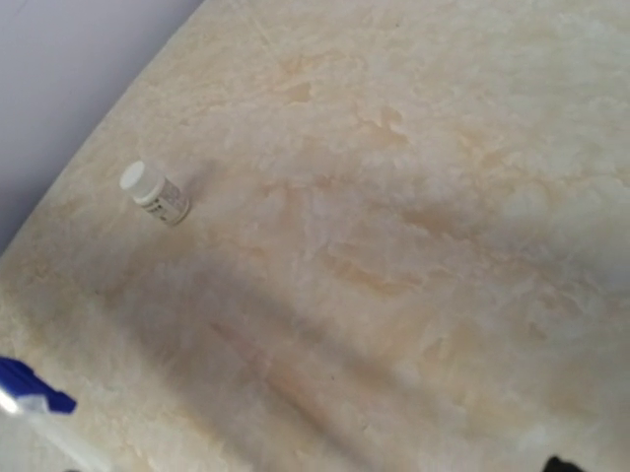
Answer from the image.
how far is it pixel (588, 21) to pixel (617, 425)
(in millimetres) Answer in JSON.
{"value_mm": 289}
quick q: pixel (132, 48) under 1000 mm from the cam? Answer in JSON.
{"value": true}
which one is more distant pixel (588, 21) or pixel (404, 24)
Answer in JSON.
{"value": "pixel (404, 24)"}
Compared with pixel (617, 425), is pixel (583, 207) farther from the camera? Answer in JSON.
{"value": true}
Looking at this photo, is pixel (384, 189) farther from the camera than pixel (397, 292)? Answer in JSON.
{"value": true}
